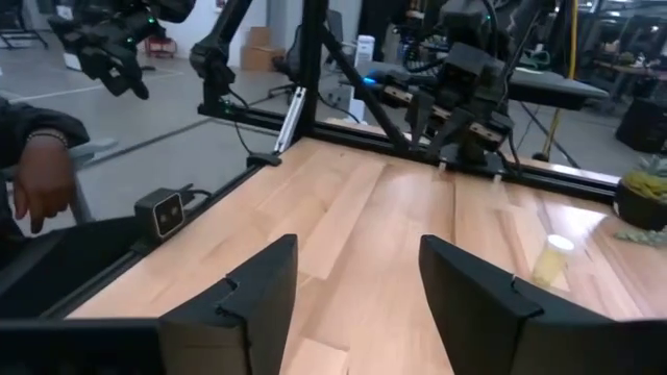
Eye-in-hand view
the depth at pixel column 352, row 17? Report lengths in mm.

~4301 millimeters

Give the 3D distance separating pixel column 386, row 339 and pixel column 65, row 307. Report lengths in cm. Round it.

~29 centimeters

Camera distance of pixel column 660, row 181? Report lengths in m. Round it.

~0.54 meters

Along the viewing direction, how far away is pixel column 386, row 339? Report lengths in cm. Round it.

~31 centimeters

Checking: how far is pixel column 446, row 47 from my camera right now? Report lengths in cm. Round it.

~47 centimeters

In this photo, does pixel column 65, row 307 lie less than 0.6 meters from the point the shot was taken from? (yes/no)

Yes

